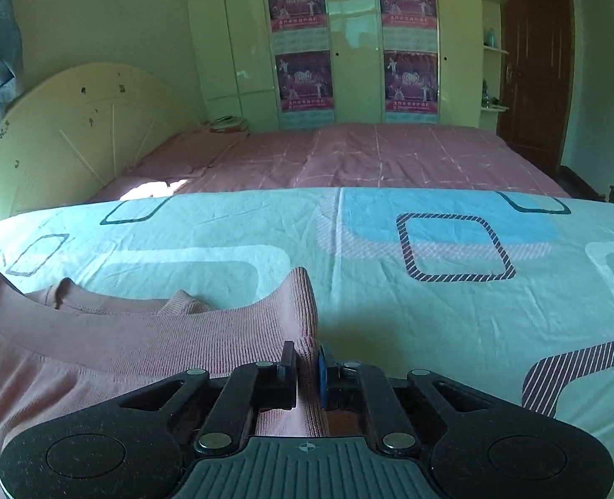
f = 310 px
I want to know how far the sheet at pixel [433, 312] is from the camera.
=> About 0.217m from the camera.
Can you tell how far the dark door at pixel [534, 69] is from the camera?
=> The depth is 1.933m.
What distance is the surface at [414, 408] from the camera at?
=> Somewhere near 0.073m.
How far is the surface at [227, 97] from me, looking through this camera?
=> The surface at [227, 97] sits about 2.187m away.
Is the surface at [187, 173] less than 0.9m away from where the picture was taken? (yes/no)
=> No.
Is the surface at [83, 370] more in the foreground than the surface at [205, 111]? (yes/no)
=> Yes.
Range to the surface at [227, 291]?
=> Its depth is about 0.257m.
